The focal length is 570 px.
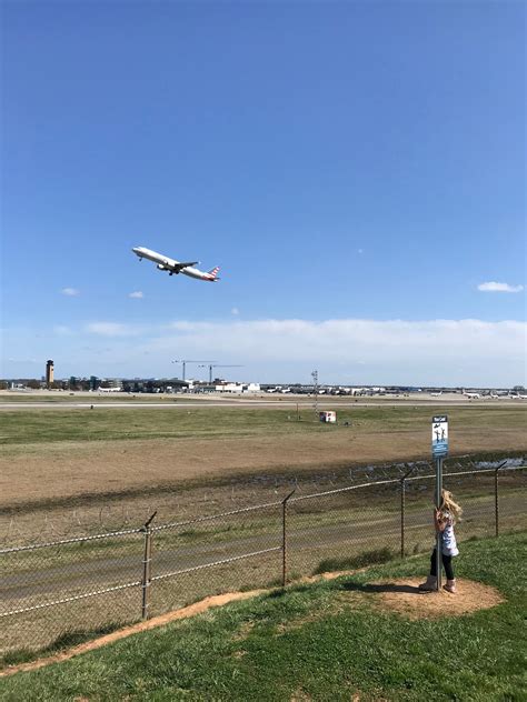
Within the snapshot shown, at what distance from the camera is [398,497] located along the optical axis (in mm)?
25391

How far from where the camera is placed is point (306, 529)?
19.2m

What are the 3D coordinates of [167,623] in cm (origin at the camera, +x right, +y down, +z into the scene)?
(-168, 477, 999)

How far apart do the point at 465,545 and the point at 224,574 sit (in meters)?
6.19

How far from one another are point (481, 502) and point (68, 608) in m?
17.1

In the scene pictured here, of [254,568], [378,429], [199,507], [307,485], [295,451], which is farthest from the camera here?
[378,429]

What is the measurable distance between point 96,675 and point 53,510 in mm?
15998

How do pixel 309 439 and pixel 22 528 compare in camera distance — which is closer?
pixel 22 528

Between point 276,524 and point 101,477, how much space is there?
525 inches

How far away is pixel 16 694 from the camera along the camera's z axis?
686cm

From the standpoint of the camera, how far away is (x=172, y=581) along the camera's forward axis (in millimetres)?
14023

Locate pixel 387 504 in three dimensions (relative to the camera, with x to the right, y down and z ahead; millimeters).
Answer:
(5138, 6382, 23672)

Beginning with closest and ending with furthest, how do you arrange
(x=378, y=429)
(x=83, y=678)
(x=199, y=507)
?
(x=83, y=678) < (x=199, y=507) < (x=378, y=429)

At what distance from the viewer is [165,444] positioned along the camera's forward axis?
43.3 metres

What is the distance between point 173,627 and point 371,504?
15746 millimetres

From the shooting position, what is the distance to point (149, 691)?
6.64 metres

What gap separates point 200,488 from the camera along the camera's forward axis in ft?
89.5

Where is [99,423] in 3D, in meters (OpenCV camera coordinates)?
(-17.50, 7.77, 60.94)

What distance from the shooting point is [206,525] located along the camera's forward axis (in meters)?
19.7

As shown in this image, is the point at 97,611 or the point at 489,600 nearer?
the point at 489,600

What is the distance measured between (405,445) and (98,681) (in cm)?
4170

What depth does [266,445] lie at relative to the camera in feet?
146

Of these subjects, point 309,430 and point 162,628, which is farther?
point 309,430
